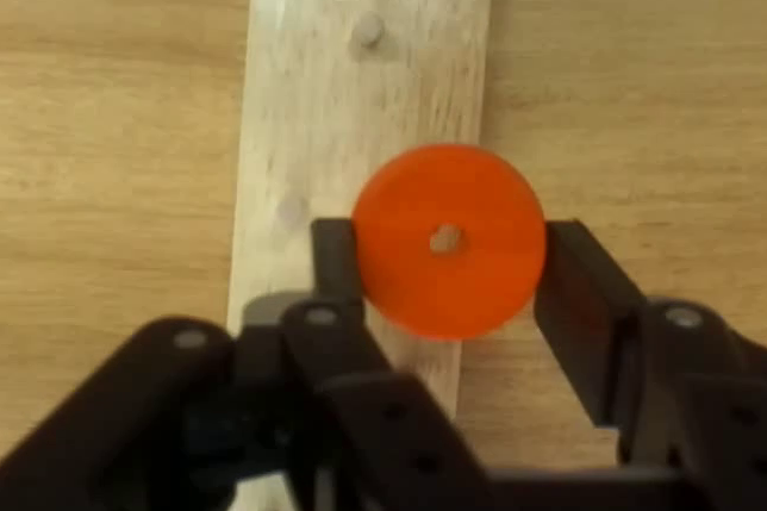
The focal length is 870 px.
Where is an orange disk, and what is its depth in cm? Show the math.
Position in the image: (446, 212)
Edges: (438, 145), (464, 339)
Apparent span = √((464 - 438)² + (339 - 145)²) = 196 px
Physical span ≈ 3.7 cm
Depth = focal length × physical span / apparent span = 870 × 3.7 / 196 = 16.4 cm
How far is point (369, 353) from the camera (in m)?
0.117
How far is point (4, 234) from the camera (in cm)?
20.9
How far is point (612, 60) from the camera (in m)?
0.207
